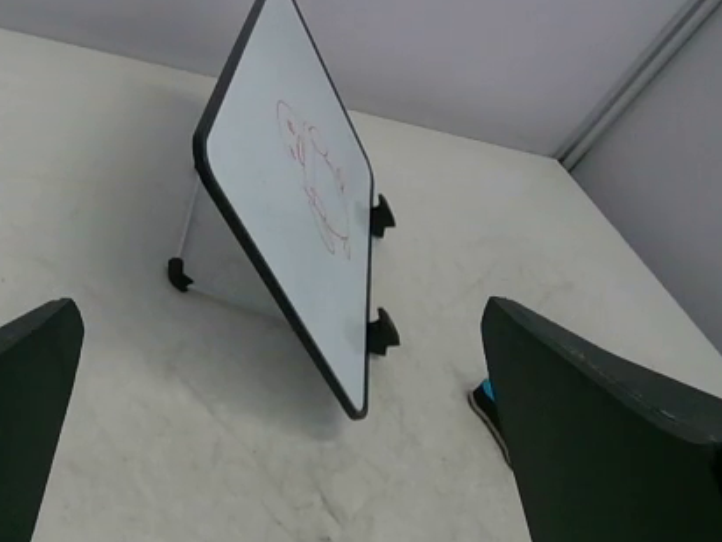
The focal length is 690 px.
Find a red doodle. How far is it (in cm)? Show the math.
Location: (325, 188)
Edges: (292, 107), (350, 252)
Span in pixels = √((350 − 292)² + (252 − 107)²) = 156 px
Actual span ≈ 11.2 cm
Distance = focal length × actual span / span in pixels = 690 × 11.2 / 156 = 49.5 cm
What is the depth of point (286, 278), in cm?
37.3
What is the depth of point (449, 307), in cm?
59.4
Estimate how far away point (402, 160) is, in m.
0.765
